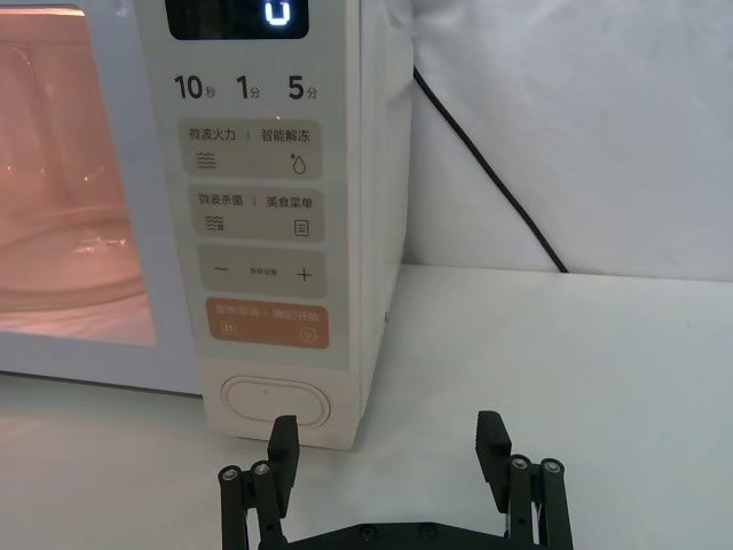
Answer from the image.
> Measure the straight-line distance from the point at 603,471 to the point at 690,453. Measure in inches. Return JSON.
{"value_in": 2.3}
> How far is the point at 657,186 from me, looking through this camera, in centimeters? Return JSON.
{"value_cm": 42.4}
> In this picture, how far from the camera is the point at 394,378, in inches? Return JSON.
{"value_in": 12.5}
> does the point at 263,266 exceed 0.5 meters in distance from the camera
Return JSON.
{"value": false}
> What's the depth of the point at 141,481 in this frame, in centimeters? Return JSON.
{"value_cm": 23.7}
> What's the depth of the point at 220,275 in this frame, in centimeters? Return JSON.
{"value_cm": 20.2}
